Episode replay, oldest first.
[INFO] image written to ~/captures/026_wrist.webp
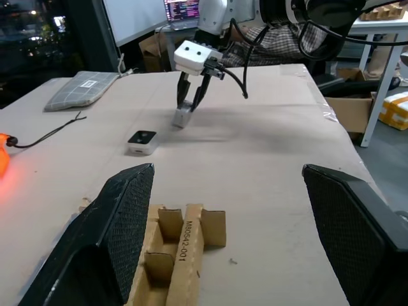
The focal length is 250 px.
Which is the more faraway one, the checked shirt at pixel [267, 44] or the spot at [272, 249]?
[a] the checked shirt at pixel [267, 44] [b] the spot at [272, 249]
[a]
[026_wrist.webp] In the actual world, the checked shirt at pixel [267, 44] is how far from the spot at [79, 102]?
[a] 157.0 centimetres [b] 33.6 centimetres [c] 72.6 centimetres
[c]
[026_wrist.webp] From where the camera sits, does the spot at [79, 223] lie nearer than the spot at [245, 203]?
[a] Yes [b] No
[a]
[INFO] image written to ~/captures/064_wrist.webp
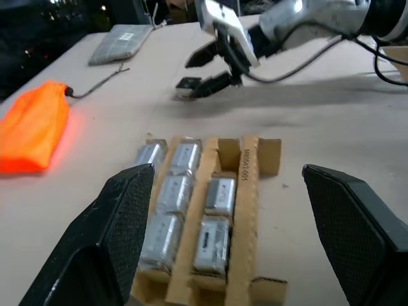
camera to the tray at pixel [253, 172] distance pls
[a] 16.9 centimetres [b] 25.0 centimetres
[b]
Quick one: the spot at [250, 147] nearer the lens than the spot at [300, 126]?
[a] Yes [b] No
[a]
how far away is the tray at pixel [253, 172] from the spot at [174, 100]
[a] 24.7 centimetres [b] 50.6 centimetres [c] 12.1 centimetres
[a]
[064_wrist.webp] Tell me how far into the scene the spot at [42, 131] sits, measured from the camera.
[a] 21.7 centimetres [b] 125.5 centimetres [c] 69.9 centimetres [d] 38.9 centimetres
[d]
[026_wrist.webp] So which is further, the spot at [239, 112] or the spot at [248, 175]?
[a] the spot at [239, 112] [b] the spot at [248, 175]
[a]
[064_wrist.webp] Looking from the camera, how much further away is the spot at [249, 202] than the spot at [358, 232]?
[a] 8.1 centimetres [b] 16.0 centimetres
[b]
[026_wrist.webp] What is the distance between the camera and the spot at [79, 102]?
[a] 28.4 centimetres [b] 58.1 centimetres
[b]
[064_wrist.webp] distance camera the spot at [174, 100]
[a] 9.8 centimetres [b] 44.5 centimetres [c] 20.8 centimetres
[b]
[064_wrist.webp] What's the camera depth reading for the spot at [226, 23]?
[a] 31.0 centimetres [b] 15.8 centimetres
[a]
